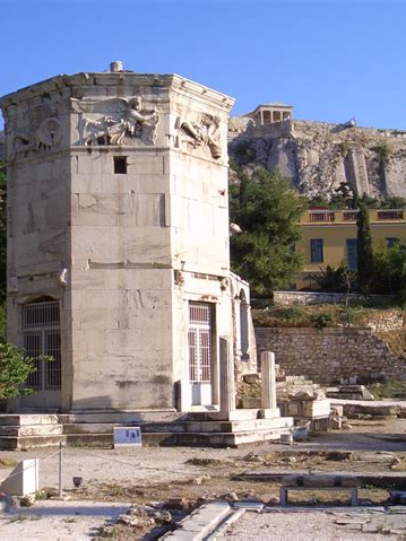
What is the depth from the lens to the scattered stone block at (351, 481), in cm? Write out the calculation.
Edge pixels: (339, 482), (360, 482)
Actual span across the view ≈ 25.1 cm
Span in the image = 360 - 339 = 21 px
Focal length ≈ 860 px
Depth = focal length * actual span / span in the image = 860 * 25.1 / 21 = 1027.9 cm
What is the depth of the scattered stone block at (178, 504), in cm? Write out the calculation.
Edge pixels: (164, 503), (190, 503)
Actual span across the view ≈ 28.5 cm
Span in the image = 190 - 164 = 26 px
Depth = focal length * actual span / span in the image = 860 * 28.5 / 26 = 942.7 cm
